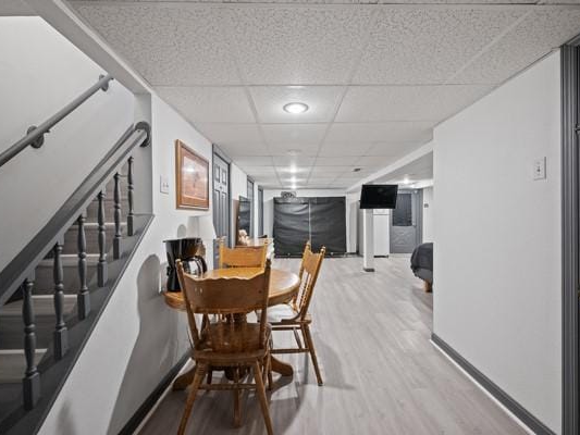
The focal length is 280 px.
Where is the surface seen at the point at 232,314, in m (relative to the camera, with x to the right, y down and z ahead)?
(-0.36, 0.61, 1.79)

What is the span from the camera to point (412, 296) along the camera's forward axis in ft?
14.9

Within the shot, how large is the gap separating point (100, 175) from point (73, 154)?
4.14ft

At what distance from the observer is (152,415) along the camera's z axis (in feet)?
6.04

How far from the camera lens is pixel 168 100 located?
2170 mm

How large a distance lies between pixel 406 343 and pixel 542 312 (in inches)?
58.3

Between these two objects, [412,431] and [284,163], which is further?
[284,163]

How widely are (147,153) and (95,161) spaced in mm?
933

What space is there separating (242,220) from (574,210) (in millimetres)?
4432

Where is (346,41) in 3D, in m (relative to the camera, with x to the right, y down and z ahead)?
(0.28, -0.88, 1.41)

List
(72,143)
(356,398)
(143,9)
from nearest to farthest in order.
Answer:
(143,9) → (356,398) → (72,143)

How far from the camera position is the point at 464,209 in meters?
2.32

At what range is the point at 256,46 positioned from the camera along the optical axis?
1450 mm

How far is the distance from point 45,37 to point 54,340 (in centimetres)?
239

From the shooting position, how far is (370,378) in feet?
7.26

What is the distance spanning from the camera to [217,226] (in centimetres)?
365

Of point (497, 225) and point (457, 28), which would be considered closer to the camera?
point (457, 28)

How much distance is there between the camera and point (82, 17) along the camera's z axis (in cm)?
126

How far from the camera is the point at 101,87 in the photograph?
2359 millimetres

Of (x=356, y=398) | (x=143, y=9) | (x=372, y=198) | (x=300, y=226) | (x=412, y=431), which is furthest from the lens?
(x=300, y=226)

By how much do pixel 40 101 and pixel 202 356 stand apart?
2.26 metres

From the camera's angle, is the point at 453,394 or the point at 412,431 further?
the point at 453,394

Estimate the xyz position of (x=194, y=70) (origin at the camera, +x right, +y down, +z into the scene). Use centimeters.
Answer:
(-57, -88, 170)
